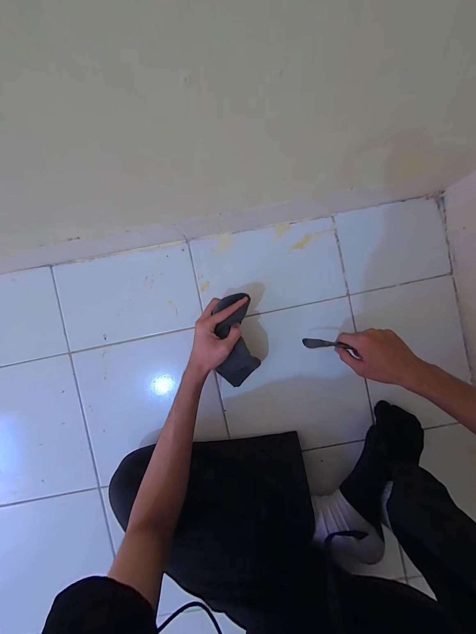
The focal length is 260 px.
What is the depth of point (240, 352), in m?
0.456
